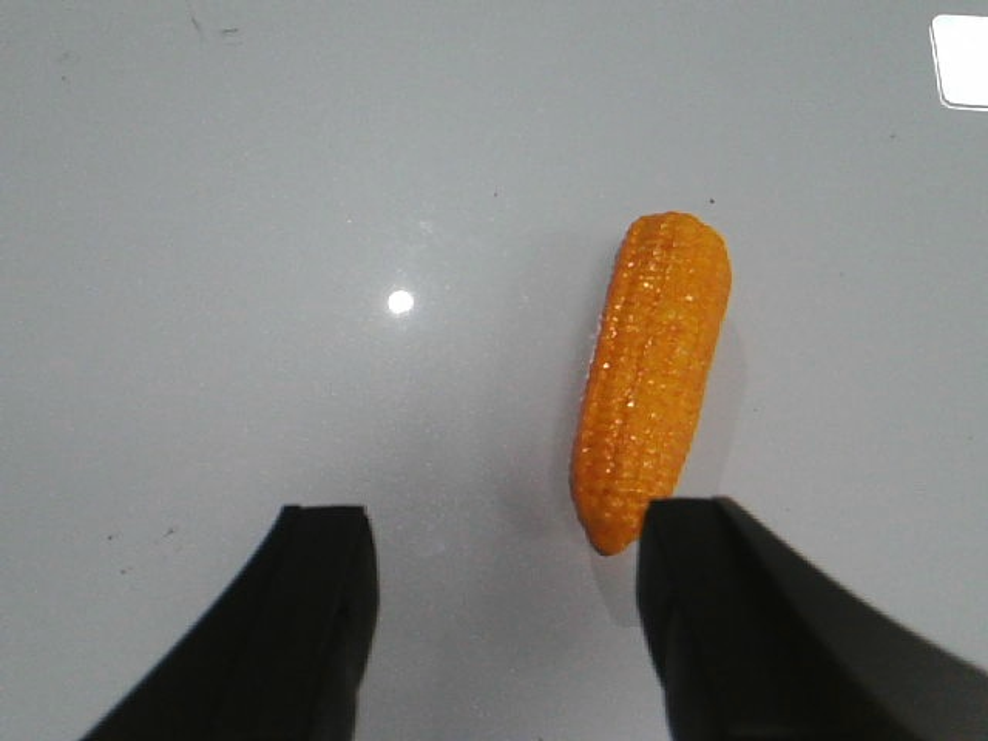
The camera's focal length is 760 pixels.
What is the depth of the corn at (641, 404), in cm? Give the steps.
Actual span ≈ 13.2 cm
Edges: (605, 554), (687, 215)
Apparent span = √((687 − 605)² + (554 − 215)²) = 349 px
Distance from the camera = focal length × actual span / apparent span = 760 × 13.2 / 349 = 28.7 cm
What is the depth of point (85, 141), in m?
0.389
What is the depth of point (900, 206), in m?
0.340
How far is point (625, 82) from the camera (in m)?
0.384
